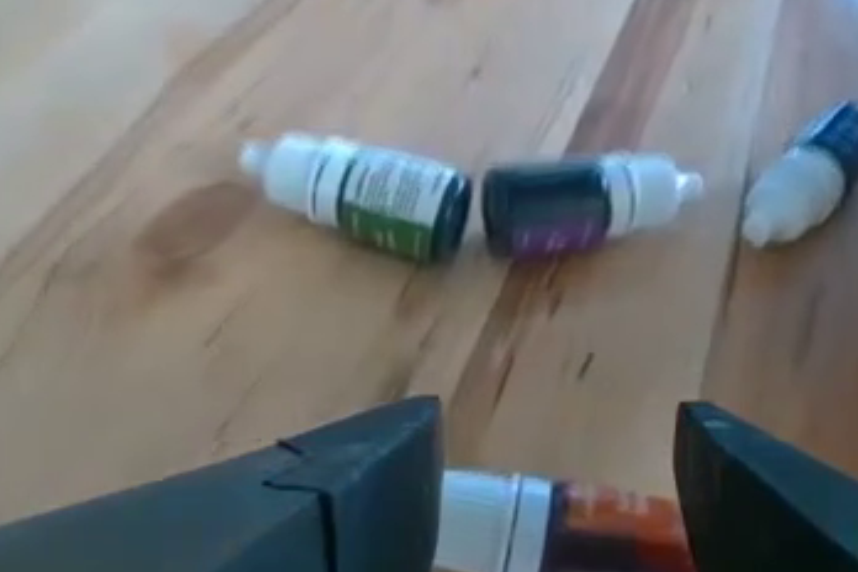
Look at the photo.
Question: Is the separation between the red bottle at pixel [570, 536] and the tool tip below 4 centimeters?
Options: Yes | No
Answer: Yes

